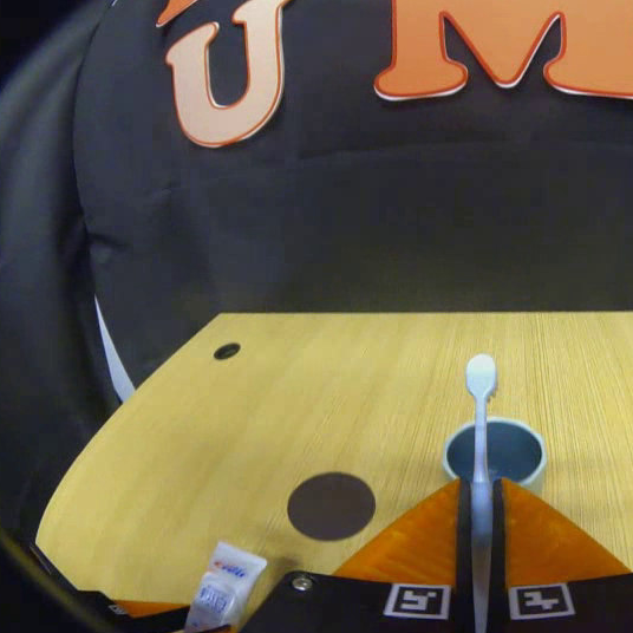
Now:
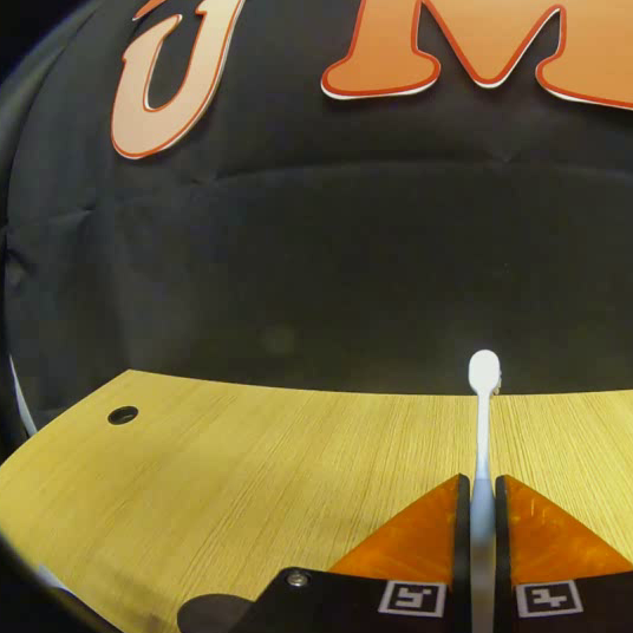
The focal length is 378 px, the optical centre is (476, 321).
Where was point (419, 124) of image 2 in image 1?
[456, 116]
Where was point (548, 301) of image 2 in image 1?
[566, 243]
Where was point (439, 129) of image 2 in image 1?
[472, 119]
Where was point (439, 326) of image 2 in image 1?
[485, 262]
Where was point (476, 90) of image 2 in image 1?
[498, 89]
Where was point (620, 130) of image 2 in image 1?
[616, 113]
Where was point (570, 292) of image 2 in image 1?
[583, 236]
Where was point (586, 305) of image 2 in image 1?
[595, 246]
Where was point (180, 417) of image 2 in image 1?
[275, 349]
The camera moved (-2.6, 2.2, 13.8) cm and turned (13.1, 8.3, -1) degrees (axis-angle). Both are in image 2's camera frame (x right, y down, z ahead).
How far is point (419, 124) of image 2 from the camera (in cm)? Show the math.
In image 1: (456, 116)
Lens distortion: too large to triangulate
Depth by eye: about 30.8 cm
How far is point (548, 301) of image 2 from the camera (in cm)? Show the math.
In image 1: (566, 243)
Lens distortion: too large to triangulate
Depth by eye: about 39.9 cm
